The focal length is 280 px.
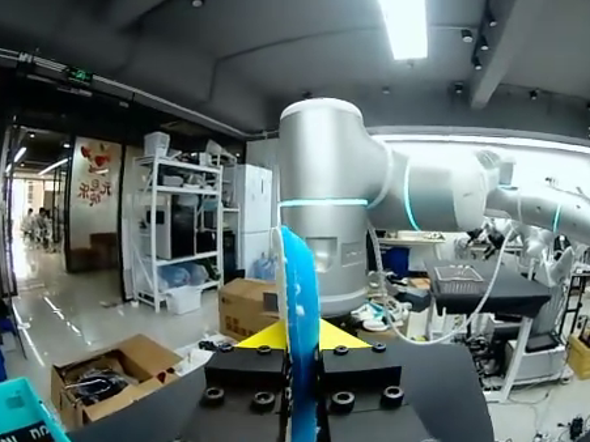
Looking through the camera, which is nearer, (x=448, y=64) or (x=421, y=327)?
(x=421, y=327)

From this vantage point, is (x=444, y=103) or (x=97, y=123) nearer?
(x=97, y=123)

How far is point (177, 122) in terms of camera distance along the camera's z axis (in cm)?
396.3

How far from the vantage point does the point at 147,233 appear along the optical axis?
9.652 feet

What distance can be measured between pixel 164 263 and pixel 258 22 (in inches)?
119.24

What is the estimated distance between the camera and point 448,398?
44.6 centimetres

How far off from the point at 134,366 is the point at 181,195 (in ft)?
8.618

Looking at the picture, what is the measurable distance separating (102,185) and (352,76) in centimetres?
390.0

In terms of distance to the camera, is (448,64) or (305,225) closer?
(305,225)

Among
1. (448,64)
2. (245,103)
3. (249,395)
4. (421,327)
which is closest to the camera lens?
(249,395)

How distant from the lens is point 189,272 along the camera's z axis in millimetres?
3331

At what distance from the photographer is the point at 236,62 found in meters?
3.603

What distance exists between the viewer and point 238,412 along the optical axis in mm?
67

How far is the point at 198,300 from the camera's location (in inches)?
122.97

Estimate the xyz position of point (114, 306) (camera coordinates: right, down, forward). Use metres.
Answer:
(-2.208, 1.040, 2.734)

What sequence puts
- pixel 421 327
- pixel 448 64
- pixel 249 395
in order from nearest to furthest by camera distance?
pixel 249 395 < pixel 421 327 < pixel 448 64

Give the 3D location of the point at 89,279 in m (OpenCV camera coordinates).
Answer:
(-2.439, 0.687, 2.561)

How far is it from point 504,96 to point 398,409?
5324mm

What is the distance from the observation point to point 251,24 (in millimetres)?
2678

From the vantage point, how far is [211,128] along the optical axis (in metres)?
4.593

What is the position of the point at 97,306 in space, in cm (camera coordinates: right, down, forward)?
(-243.5, 104.8, 264.2)

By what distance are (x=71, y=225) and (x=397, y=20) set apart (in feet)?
11.777

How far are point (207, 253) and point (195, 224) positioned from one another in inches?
16.93
